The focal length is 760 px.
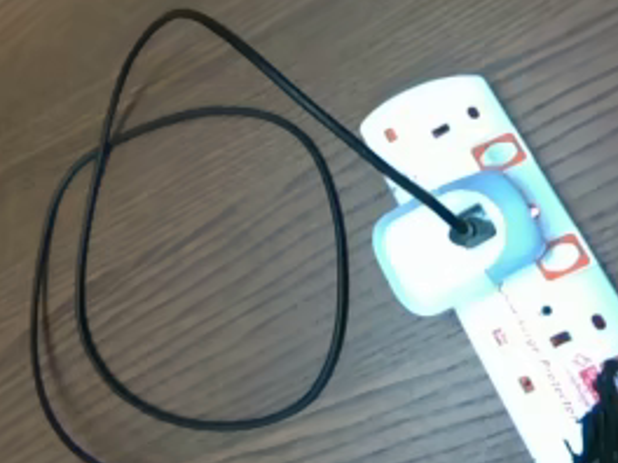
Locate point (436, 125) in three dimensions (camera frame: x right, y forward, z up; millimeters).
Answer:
(61, 378, 53)

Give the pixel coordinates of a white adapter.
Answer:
(434,249)

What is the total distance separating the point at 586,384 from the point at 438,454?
8.3 cm

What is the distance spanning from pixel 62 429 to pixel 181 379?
9.0 cm

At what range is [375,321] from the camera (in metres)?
0.406

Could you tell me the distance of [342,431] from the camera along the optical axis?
0.407 metres

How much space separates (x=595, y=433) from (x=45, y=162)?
0.453 m

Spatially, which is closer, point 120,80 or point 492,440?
point 492,440

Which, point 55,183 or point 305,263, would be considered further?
point 55,183

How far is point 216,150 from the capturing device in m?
0.449

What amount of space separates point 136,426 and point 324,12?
265 mm

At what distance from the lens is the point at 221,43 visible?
17.92 inches

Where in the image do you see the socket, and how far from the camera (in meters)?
[539,291], 0.355 meters

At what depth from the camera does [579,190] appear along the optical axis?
0.378 metres

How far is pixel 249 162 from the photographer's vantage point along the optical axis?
0.441 meters

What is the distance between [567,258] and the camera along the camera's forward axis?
1.165 feet

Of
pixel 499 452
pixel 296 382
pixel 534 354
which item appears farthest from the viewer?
pixel 296 382

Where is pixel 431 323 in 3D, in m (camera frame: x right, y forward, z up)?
(0.060, 0.396, -0.045)

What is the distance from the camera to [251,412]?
425 millimetres
